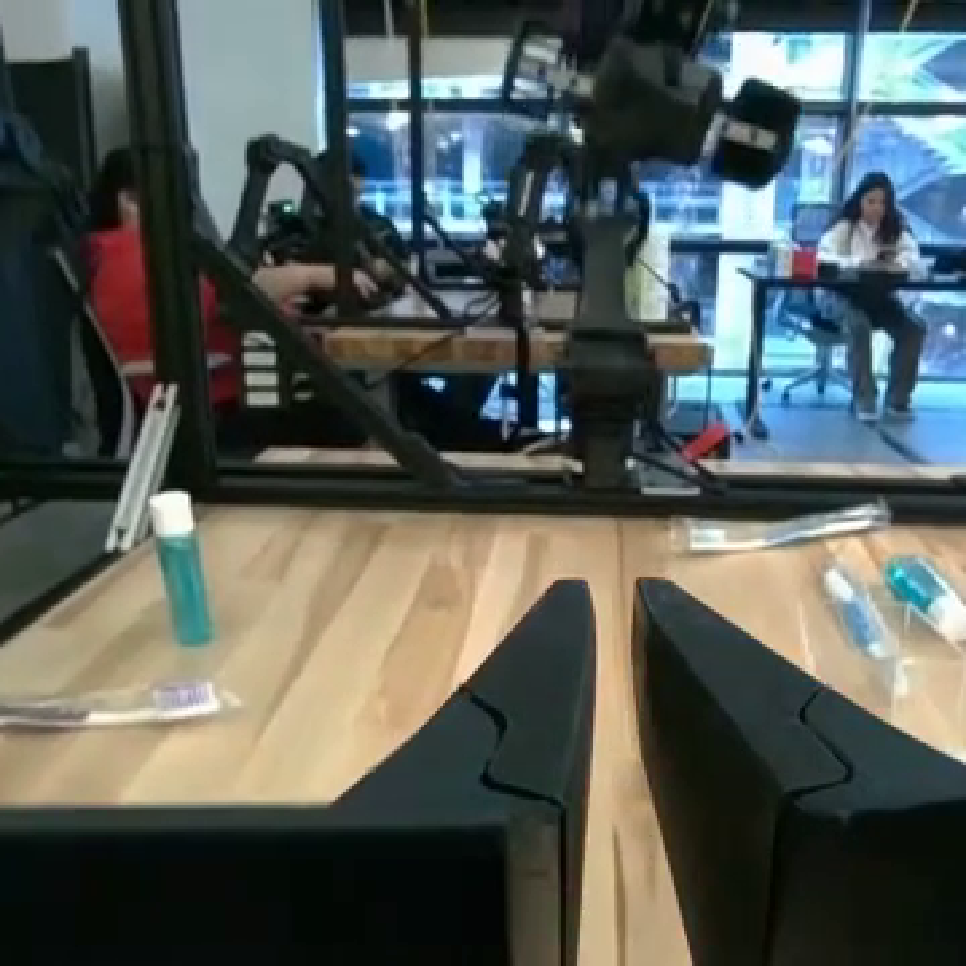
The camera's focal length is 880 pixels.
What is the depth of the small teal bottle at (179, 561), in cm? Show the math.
Physical size ≈ 9.5 cm
Edge pixels: (167, 491), (195, 645)
Apparent size = √((195 - 167)² + (645 - 491)²) = 157 px
Depth = focal length × physical size / apparent size = 880 × 9.5 / 157 = 53.2 cm
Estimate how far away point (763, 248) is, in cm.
439.4
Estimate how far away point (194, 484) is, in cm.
75.8
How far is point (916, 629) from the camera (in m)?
0.55
